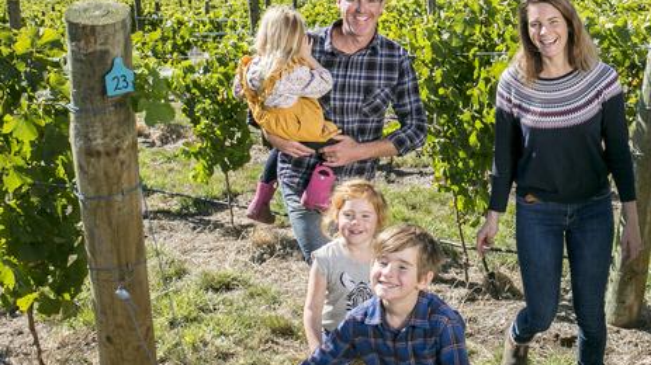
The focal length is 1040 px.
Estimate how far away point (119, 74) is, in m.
3.33
